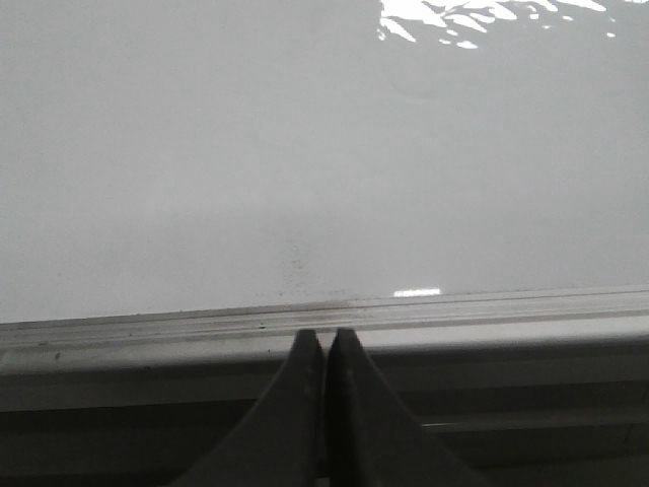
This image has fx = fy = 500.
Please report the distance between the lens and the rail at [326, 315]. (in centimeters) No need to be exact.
19 cm

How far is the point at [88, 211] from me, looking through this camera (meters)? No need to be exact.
0.20 m

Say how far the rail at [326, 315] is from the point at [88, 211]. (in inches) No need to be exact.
4 in

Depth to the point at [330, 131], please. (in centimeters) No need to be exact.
20 cm

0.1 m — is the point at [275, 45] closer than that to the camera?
No

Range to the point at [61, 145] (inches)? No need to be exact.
8 in

